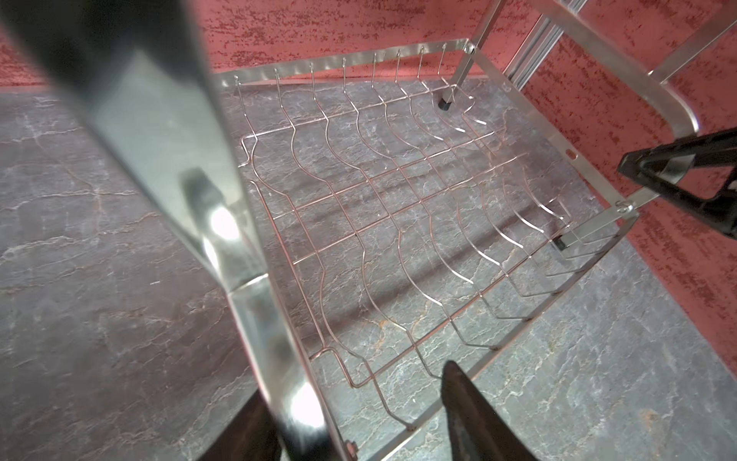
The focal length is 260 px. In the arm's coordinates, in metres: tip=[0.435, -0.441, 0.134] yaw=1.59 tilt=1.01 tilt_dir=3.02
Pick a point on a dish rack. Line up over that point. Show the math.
Dish rack: at (431, 213)
Spot straight below the gripper: (329, 386)
Error right in the picture: about 0.102 m
Error up in the picture: about 0.154 m
Picture right, in the arm's axes = (cos(yaw), sin(yaw)) = (cos(1.59), sin(1.59)) = (-0.019, 1.000)
Picture up, in the arm's axes = (-sin(yaw), cos(yaw)) = (-1.000, -0.019)
Move = error right * picture right + error up * picture up = 0.102 * (-0.019, 1.000) + 0.154 * (-1.000, -0.019) = (-0.156, 0.099) m
New position = tip + move = (0.435, -0.441) + (-0.156, 0.099) = (0.279, -0.342) m
Length of the move = sqrt((-0.156)^2 + 0.099^2) = 0.185 m
Lined up to begin with (within 0.02 m)? 0.185 >= 0.02, so no
